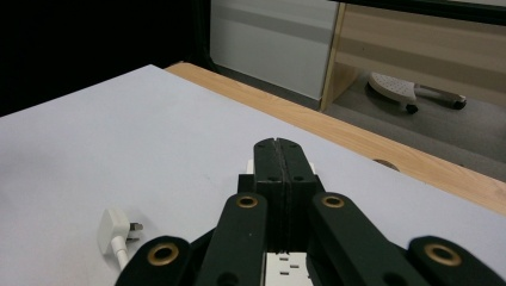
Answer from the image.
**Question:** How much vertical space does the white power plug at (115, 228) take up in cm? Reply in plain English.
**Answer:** The white power plug at (115, 228) stands 3.7 centimetres high.

